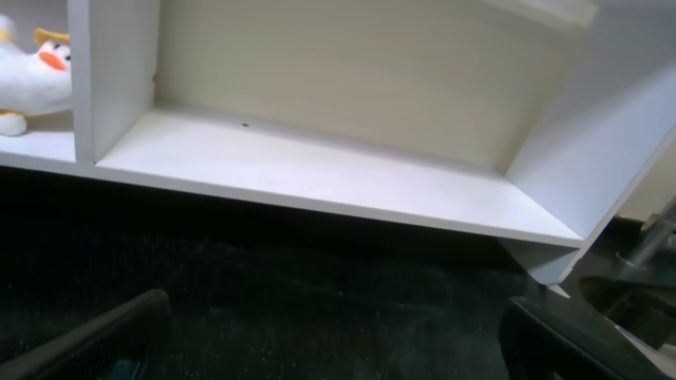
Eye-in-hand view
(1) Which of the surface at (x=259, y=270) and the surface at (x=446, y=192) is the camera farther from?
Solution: the surface at (x=446, y=192)
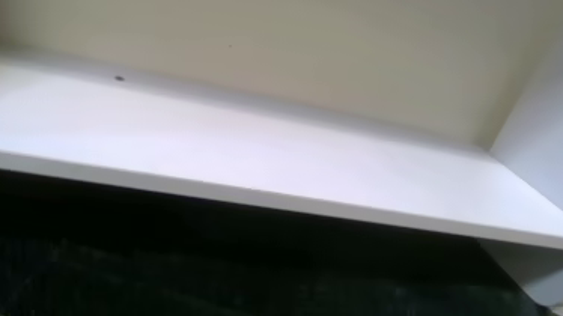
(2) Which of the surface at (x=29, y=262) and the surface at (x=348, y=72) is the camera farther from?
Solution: the surface at (x=348, y=72)
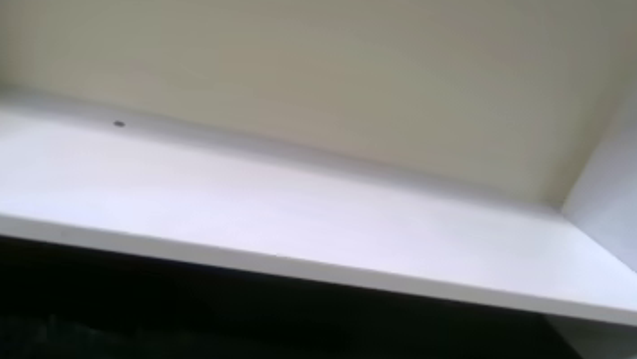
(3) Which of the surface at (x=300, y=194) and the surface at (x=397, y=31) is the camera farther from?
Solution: the surface at (x=397, y=31)
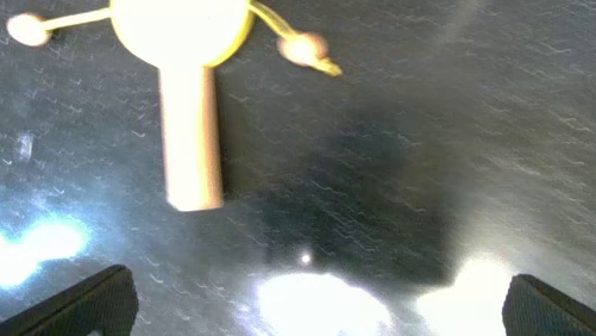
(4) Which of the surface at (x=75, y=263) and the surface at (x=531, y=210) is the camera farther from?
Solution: the surface at (x=75, y=263)
